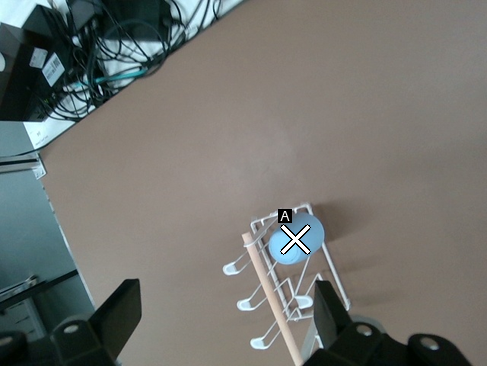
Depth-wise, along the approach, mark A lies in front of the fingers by 276 millimeters.
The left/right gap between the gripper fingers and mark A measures 84 millimeters right.
